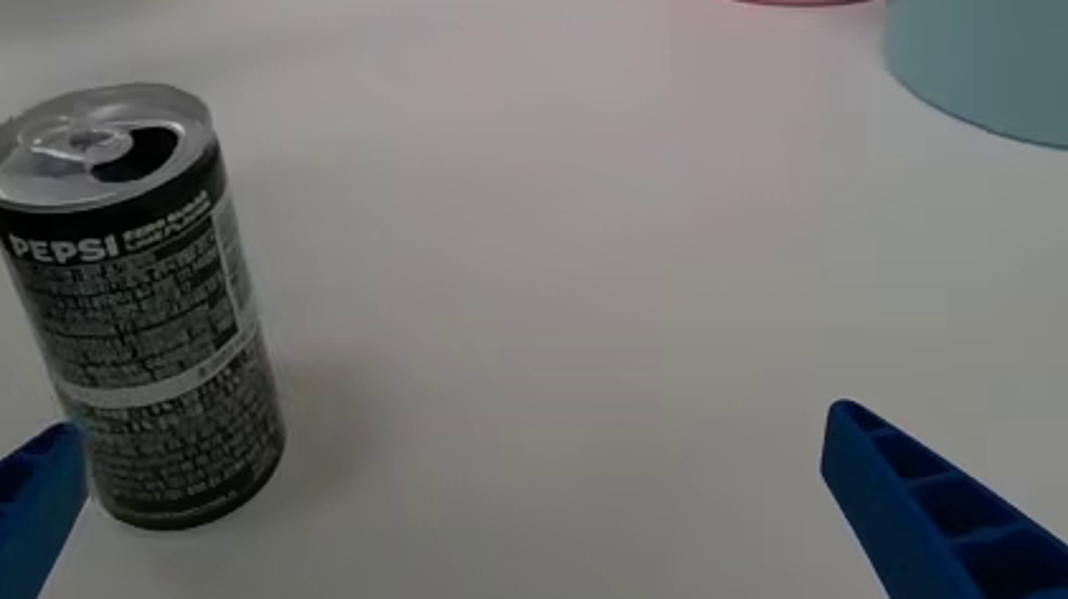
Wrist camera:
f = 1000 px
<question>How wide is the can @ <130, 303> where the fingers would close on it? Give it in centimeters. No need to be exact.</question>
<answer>Close to 5 centimeters.</answer>
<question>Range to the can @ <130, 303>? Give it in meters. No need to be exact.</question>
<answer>Depth: 0.21 meters.</answer>
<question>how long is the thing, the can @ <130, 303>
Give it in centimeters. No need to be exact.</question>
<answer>11 centimeters, roughly.</answer>
